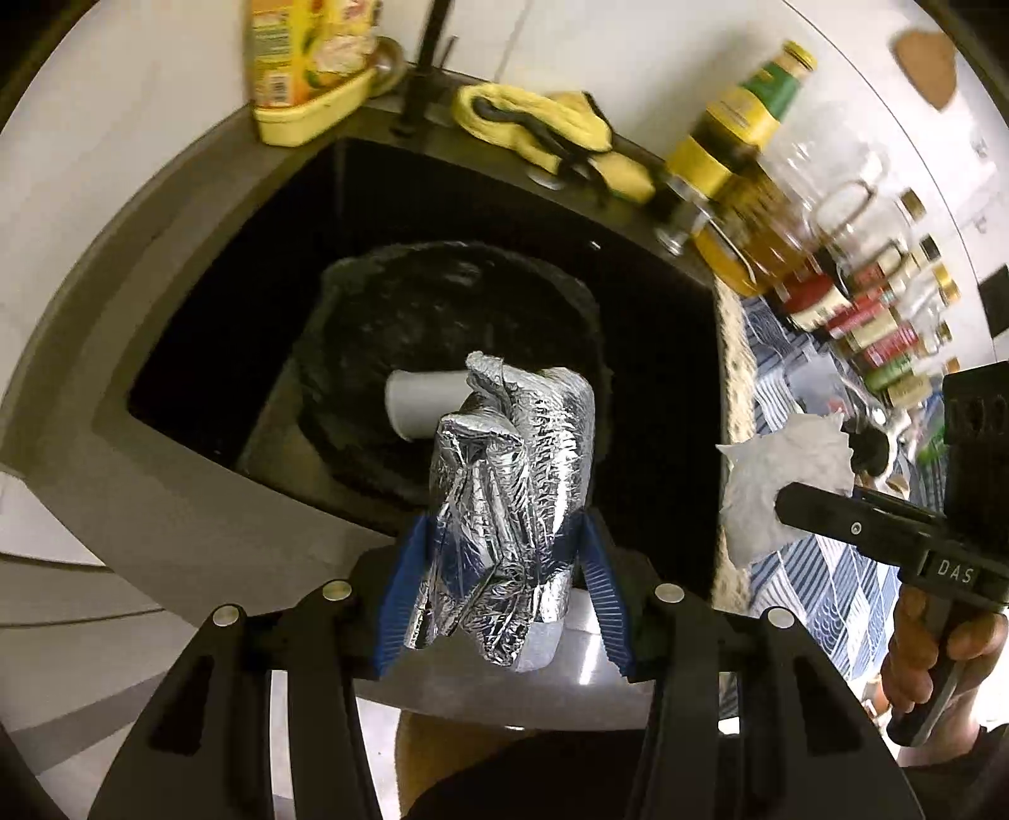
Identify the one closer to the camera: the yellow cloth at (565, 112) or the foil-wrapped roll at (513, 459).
The foil-wrapped roll

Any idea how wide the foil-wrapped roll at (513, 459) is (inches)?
1.6 inches

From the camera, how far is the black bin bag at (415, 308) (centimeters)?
38.1 centimeters

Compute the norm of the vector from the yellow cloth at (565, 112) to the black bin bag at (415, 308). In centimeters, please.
26.0 centimeters

